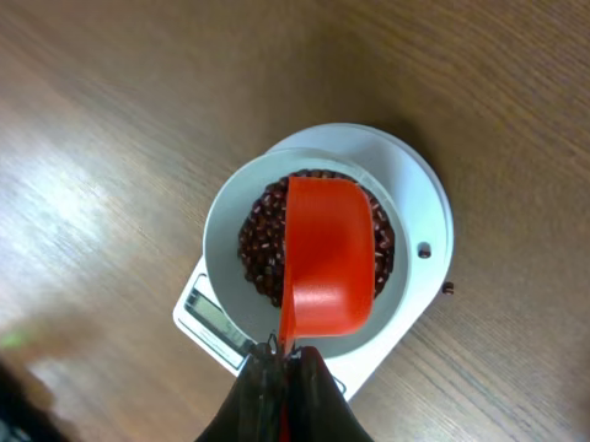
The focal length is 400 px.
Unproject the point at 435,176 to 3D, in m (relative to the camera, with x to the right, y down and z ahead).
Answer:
(0.090, -0.029, 0.256)

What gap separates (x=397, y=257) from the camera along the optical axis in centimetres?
23.0

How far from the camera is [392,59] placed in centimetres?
27.4

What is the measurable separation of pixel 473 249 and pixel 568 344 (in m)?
0.085

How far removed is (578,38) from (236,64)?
0.750 feet

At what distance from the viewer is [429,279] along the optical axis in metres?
0.246

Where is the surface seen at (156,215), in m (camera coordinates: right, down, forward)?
(-0.121, -0.005, 0.347)

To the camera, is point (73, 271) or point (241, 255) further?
point (73, 271)

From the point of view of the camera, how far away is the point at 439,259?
0.242 metres

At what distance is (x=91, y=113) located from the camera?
356 millimetres

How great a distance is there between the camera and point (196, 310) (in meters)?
0.326

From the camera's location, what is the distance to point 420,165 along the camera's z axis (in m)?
0.243

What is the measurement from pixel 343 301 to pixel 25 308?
42.1cm

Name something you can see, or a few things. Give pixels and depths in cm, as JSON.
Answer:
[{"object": "beans", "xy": [261, 240], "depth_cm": 25.3}, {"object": "scoop", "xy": [328, 265], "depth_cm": 11.9}]

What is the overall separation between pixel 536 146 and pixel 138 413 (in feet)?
1.323

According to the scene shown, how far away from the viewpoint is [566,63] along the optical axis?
24.4 centimetres

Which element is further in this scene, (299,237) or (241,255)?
(241,255)
